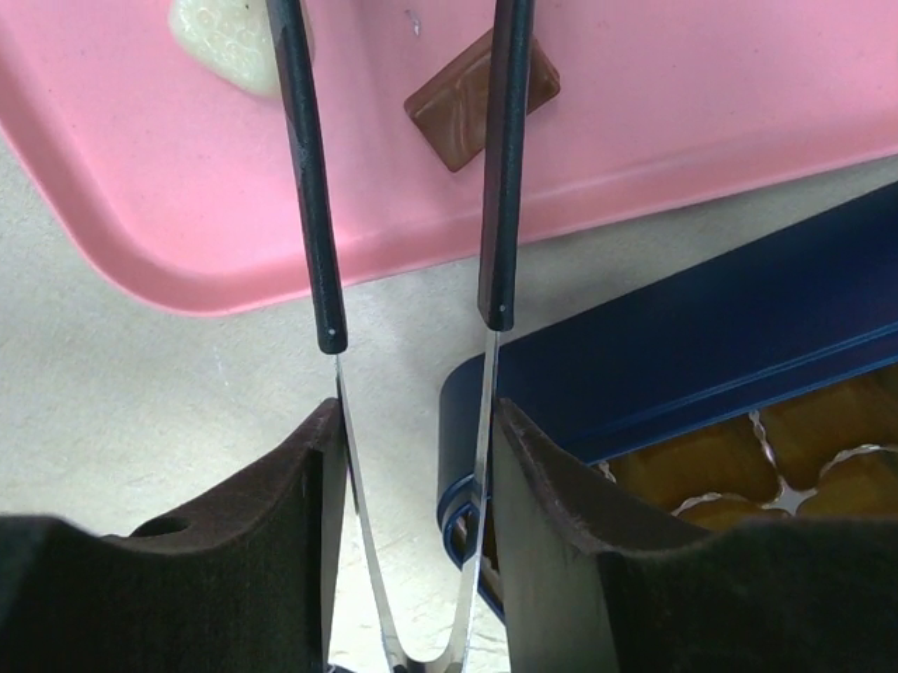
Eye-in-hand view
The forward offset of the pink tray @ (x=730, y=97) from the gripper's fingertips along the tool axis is 66 millimeters.
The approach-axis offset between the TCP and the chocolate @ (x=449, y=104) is 57 millimeters.
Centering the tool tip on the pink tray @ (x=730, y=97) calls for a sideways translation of 80 millimeters right.
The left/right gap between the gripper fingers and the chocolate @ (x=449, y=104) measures 8 millimeters right.
